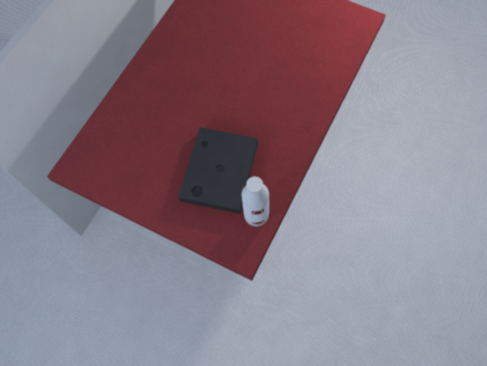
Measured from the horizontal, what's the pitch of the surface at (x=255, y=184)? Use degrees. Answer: about 0 deg
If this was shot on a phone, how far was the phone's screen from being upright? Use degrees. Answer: about 67 deg
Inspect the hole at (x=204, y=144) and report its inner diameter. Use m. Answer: about 0.016 meters
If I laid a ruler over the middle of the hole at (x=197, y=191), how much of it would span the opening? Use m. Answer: about 0.025 meters
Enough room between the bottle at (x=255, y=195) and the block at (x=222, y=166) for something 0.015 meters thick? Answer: no
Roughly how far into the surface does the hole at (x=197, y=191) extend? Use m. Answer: about 0.008 meters
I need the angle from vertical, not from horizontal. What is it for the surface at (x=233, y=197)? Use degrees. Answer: about 90 deg
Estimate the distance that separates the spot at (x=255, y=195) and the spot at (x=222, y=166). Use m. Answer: about 0.184 meters
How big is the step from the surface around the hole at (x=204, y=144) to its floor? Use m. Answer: about 0.005 meters
